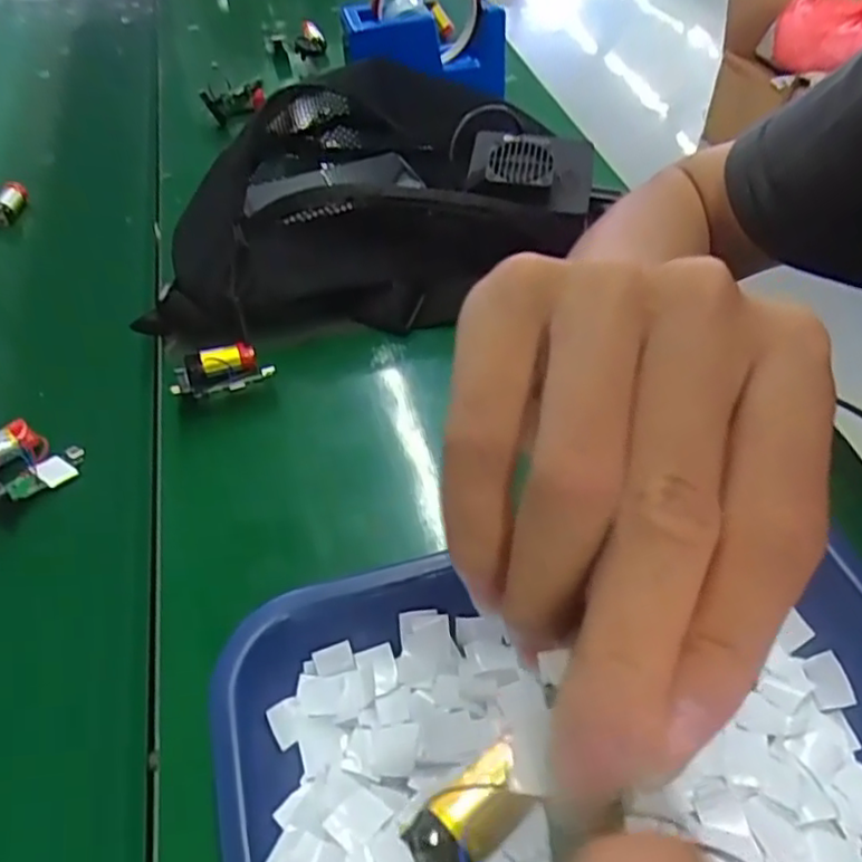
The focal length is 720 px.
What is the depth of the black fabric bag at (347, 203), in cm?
46.1
